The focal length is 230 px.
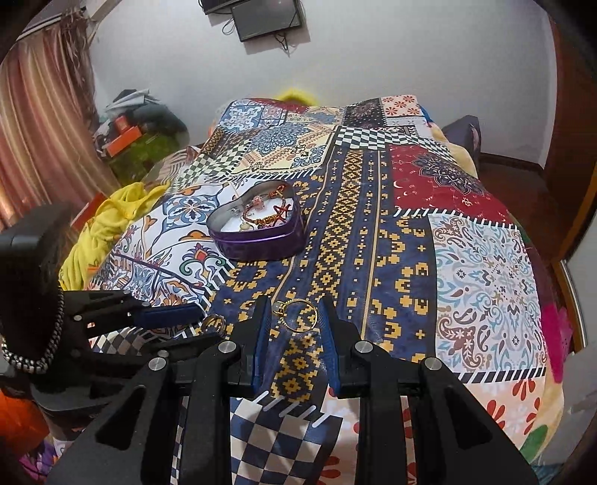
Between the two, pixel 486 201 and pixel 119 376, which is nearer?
pixel 119 376

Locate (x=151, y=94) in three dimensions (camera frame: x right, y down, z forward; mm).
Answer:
(-1129, -1234, 1307)

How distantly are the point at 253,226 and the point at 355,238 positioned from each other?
96 mm

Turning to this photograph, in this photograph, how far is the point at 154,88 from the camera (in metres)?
1.269

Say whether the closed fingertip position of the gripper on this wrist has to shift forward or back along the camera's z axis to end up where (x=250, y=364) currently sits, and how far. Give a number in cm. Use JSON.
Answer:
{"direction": "back", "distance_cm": 5.7}

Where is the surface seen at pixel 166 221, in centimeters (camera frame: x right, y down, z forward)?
(-16.1, -3.3, 26.7)

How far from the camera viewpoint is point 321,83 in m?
1.171

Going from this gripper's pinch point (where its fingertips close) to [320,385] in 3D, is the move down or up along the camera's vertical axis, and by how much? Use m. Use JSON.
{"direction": "down", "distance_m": 0.049}

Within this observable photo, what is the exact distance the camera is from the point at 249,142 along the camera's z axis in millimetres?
435

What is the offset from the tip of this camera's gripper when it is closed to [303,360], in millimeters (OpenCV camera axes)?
(7, 38, 9)

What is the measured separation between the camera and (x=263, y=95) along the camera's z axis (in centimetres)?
129.9

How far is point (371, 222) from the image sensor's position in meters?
0.210

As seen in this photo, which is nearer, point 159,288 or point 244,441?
point 244,441

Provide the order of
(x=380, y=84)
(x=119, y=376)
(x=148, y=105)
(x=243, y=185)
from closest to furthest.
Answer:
(x=119, y=376), (x=243, y=185), (x=380, y=84), (x=148, y=105)

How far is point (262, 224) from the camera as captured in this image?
21.5 centimetres

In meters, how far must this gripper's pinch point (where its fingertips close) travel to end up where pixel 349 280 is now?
0.061

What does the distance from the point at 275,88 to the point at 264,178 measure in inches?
51.19

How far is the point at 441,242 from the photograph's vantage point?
16.8 centimetres

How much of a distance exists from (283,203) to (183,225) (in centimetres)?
12.6

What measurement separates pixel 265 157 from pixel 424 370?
0.382 meters

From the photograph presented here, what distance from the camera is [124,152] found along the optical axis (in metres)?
1.241

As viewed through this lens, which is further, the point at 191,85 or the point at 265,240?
the point at 191,85

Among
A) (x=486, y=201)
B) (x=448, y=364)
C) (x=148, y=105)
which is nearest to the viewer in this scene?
(x=448, y=364)

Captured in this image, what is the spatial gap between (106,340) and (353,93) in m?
1.578

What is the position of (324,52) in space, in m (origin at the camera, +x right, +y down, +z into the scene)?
(0.197, -1.159, 1.005)

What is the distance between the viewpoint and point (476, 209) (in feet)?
0.635

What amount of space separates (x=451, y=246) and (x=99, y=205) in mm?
1487
